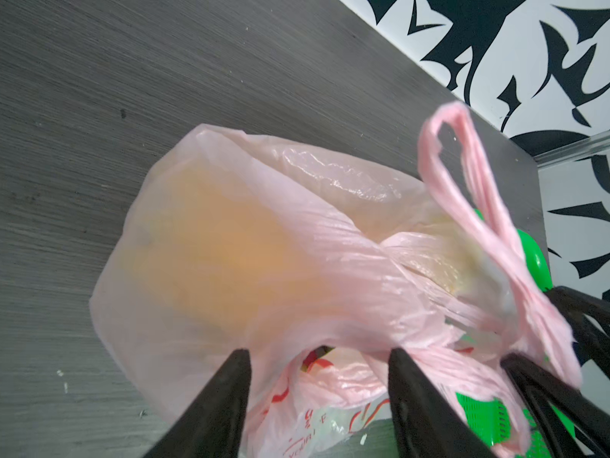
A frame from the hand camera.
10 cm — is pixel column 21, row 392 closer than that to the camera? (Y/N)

N

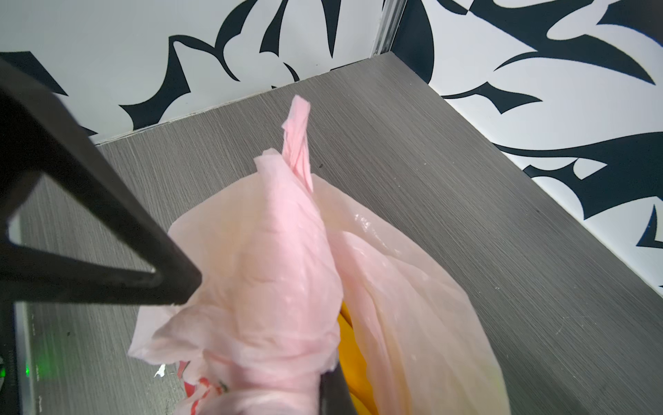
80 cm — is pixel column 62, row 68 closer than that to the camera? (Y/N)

Y

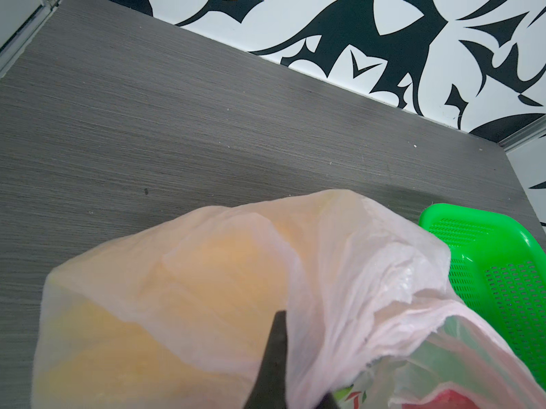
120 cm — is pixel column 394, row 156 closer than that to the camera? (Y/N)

Y

